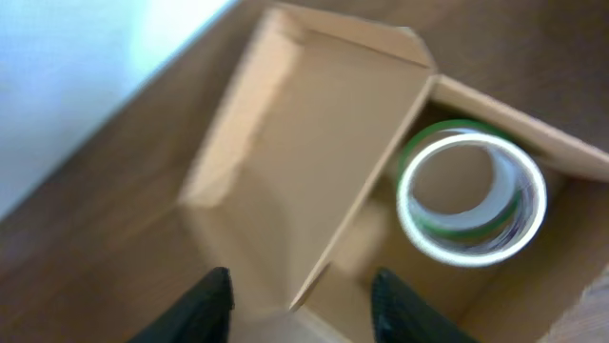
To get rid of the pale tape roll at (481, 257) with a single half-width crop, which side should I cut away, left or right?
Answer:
right
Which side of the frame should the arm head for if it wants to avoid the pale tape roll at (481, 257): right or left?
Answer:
left
